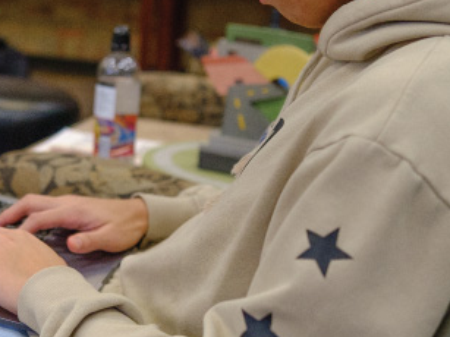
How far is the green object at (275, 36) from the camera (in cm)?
181.9
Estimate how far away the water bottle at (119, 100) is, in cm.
162.6
